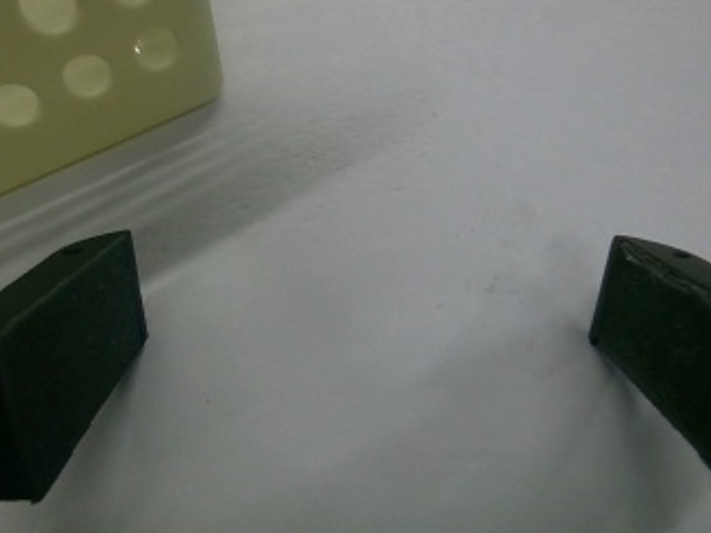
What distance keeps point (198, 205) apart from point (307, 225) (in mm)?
27

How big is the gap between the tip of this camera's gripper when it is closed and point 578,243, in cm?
4.7

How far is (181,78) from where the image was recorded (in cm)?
12.0

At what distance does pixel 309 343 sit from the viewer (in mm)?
99

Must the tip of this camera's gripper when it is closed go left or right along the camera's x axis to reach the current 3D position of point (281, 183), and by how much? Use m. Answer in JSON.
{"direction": "left", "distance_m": 0.024}

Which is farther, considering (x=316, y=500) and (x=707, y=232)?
(x=707, y=232)

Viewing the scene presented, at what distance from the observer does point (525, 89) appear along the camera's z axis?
5.41 inches

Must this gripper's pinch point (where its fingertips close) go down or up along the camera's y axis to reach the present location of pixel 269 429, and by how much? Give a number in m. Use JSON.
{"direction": "down", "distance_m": 0.029}

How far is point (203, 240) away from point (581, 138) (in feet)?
0.331

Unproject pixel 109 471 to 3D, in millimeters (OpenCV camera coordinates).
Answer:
(-46, 38, 87)

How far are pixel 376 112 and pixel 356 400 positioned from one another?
7.7 centimetres

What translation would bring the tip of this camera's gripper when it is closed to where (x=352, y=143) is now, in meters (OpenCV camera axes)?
(-0.007, -0.034, 0.013)

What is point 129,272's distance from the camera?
83 millimetres

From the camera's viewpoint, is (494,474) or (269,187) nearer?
(494,474)

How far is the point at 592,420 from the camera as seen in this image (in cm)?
9.5

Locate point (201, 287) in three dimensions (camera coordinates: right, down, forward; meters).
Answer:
(-0.034, 0.005, 0.105)

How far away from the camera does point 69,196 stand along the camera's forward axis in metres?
0.116

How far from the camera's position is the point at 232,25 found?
14.5 centimetres

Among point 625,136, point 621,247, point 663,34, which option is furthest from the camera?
point 663,34

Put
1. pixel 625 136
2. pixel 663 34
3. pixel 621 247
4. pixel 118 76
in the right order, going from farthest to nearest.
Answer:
1. pixel 663 34
2. pixel 625 136
3. pixel 118 76
4. pixel 621 247

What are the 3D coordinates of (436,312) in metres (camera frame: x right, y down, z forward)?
(0.017, 0.010, 0.104)

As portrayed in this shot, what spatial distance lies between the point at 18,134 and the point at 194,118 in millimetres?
41

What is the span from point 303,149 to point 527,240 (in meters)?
0.059

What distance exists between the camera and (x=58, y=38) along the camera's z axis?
9.5 centimetres

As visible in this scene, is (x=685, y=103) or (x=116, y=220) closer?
(x=116, y=220)

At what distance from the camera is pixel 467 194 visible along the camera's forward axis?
0.389ft

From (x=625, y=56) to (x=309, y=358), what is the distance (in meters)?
0.131
